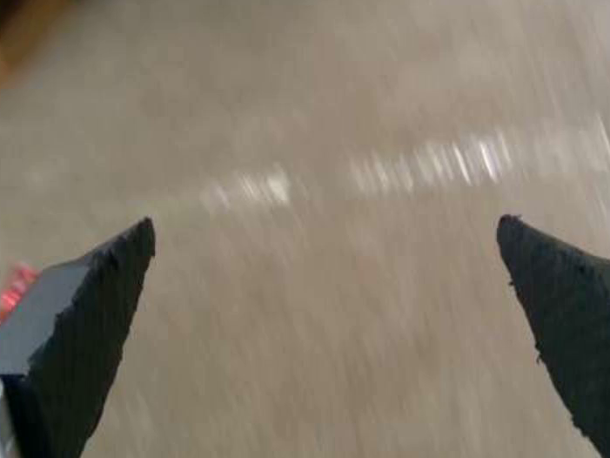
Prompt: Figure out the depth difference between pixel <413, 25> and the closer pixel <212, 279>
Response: Approx. 172 mm

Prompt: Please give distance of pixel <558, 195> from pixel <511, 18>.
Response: Approx. 306 mm

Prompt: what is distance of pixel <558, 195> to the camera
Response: Approx. 522 mm

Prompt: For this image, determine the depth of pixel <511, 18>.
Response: Approx. 719 mm

